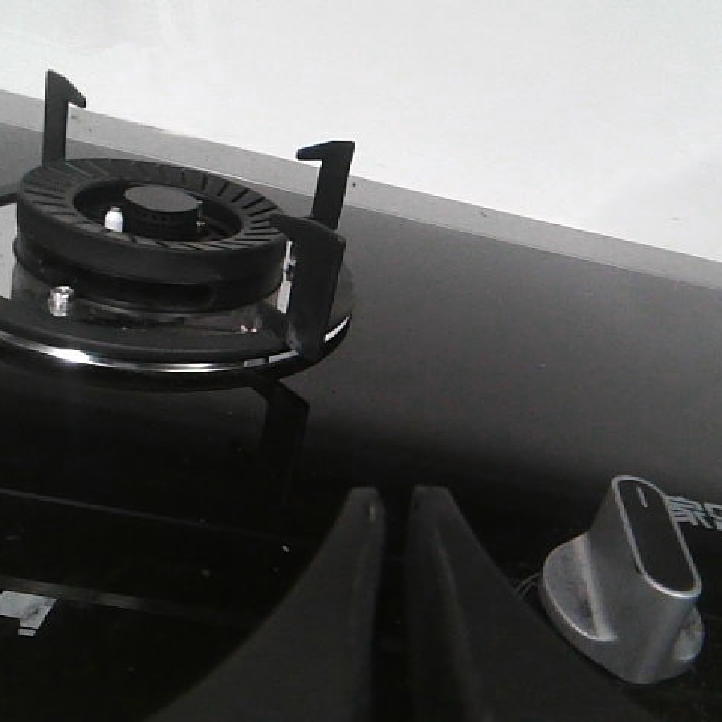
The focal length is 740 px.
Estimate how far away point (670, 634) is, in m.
0.169
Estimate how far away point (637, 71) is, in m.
0.558
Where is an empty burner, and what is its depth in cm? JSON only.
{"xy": [146, 256], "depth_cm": 27.7}
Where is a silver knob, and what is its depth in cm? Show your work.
Pixel: (634, 579)
Opposite edges: (579, 536), (703, 641)
Size in pixels = sqrt((703 - 579)^2 + (641 - 536)^2) = 162 px
Actual size: about 4.1 cm
Depth = focal length * actual size / size in pixels = 740 * 4.1 / 162 = 18.7 cm
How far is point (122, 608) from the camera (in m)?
0.177
